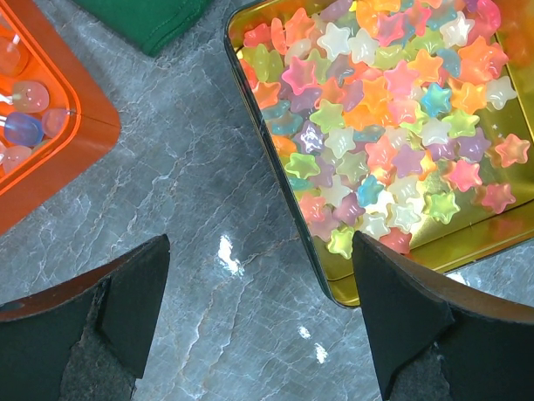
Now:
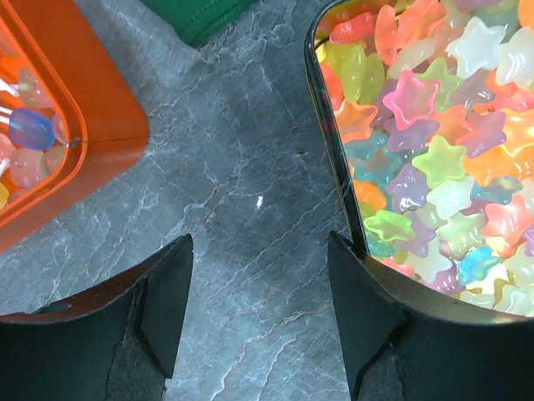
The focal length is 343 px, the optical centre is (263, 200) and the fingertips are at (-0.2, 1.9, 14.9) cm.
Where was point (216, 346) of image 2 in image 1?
[188, 298]
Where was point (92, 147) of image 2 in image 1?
[84, 119]
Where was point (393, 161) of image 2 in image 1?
[296, 118]
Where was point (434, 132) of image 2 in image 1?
[320, 96]
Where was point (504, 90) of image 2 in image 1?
[359, 67]
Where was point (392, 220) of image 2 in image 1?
[301, 158]
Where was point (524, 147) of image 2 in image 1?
[379, 102]
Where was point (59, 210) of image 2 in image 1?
[45, 198]
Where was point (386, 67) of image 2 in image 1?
[283, 58]
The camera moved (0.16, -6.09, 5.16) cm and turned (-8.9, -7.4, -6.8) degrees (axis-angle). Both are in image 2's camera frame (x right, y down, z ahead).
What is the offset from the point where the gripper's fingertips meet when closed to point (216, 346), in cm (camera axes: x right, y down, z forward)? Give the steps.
Match in image 1: (188, 298)
Lens distortion: small
Without the rotation = (188, 298) rotated by (8.9, 7.4, 6.8) degrees = (227, 235)
Shift in y = 235 − 346 = -111 px
Pixels from centre = 235 − 200 = 35 px
Depth = (focal length × move down − pixels from centre × move ahead) ÷ shift = (343 × (-6.09) − 35 × 5.16) ÷ (-111) = (-2088.87 − 180.6) ÷ (-111) = -2269.47 ÷ (-111) = 20.4 cm
Right of the camera = (x − centre x) × depth ÷ focal length = (216 − 263) × 20.4 ÷ 343 = -2.8 cm
Down from the camera = (y − centre y) × depth ÷ focal length = (346 − 200) × 20.4 ÷ 343 = 8.7 cm
From the fingertips = (right, down, depth) − fingertips = (-2.8, 8.7, 20.4) − (-0.2, 1.9, 14.9) = (-2.6, 6.8, 5.5) cm
Would closing now pinch that exact spot? no
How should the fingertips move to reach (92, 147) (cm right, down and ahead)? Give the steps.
Match in image 1: (84, 119)
Lens distortion: small
Without the rotation = (84, 119) rotated by (8.9, 7.4, 6.8) degrees = (143, 48)
Shift in y = 48 − 147 = -99 px
Pixels from centre = 48 − 200 = -152 px
Depth = (focal length × move down − pixels from centre × move ahead) ÷ shift = (343 × (-6.09) − (-152) × 5.16) ÷ (-99) = (-2088.87 − (-784.32)) ÷ (-99) = -1304.55 ÷ (-99) = 13.2 cm
Right of the camera = (x − centre x) × depth ÷ focal length = (92 − 263) × 13.2 ÷ 343 = -6.6 cm
Down from the camera = (y − centre y) × depth ÷ focal length = (147 − 200) × 13.2 ÷ 343 = -2.0 cm
From the fingertips = (right, down, depth) − fingertips = (-6.6, -2.0, 13.2) − (-0.2, 1.9, 14.9) = (-6.4, -3.9, -1.7) cm
Would closing now pinch that exact spot? no
